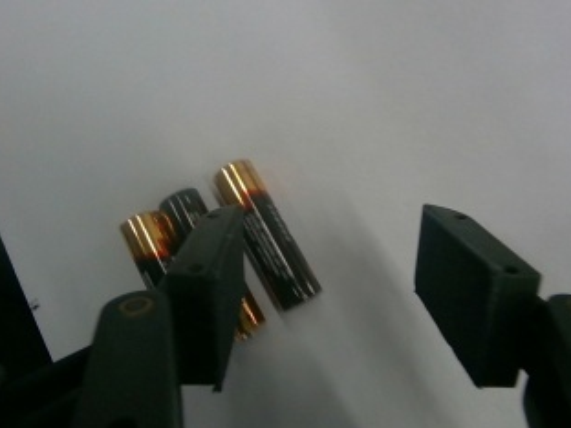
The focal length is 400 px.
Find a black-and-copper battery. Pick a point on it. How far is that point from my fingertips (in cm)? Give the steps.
Where the fingertips would meet: pixel (325, 242), depth ≈ 11.2 cm
Black-and-copper battery: pixel (273, 251), depth ≈ 12.7 cm
Forward = object depth - fingertip depth = 12.7 - 11.2 = 1.5 cm
Right of the fingertips ≈ -1.5 cm
Down from the fingertips ≈ 0.4 cm
Total distance = √(forward² + right² + down²) = √(1.5² + (-1.5)² + 0.4²) = 2.2 cm
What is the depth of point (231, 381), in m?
0.129
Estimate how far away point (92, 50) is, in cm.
15.0
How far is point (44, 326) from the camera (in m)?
0.134
